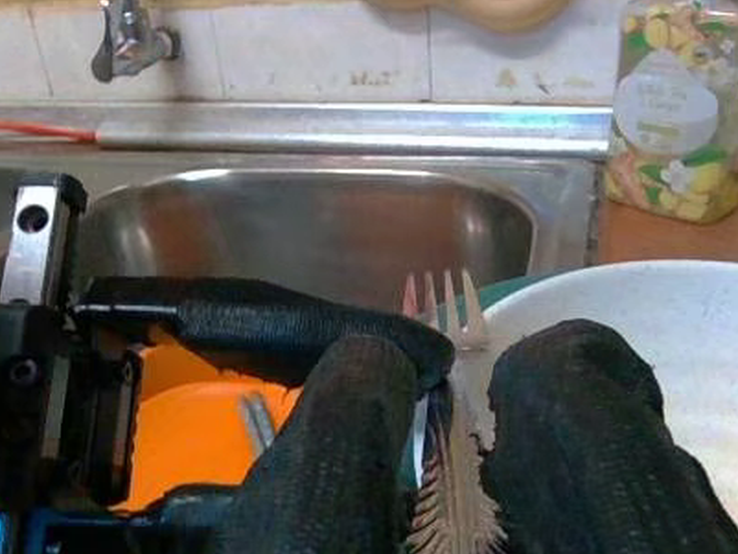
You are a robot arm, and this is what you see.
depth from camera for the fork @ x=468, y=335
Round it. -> 20 cm
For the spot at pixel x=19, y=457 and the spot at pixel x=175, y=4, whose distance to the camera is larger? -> the spot at pixel x=175, y=4
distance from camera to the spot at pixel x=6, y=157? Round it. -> 67 cm
